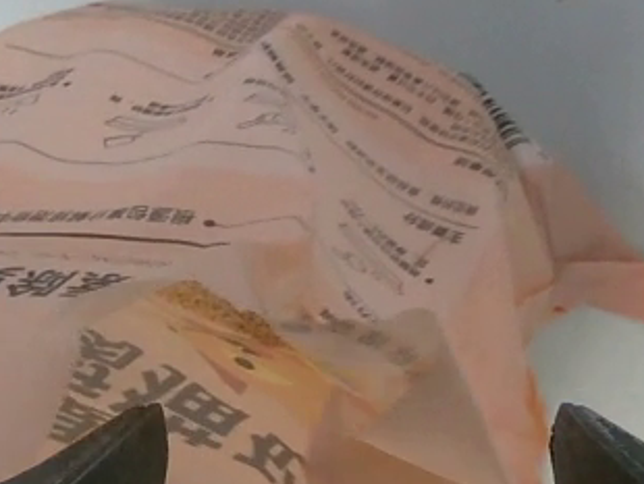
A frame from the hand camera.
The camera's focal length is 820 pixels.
The camera sees point (620, 401) at a depth of 32.0cm.
From the viewpoint of this photo, point (23, 5) is 40.6cm away.
Point (23, 5) lies at a distance from point (372, 339) of about 31.6cm.
Point (5, 198) is at a depth of 20.5cm.
Seen from the camera, point (215, 204) lies further off than point (372, 339) by about 2.7cm.
Point (19, 271) sits 18.0cm from the camera.
The depth of point (192, 233) is 18.0cm.
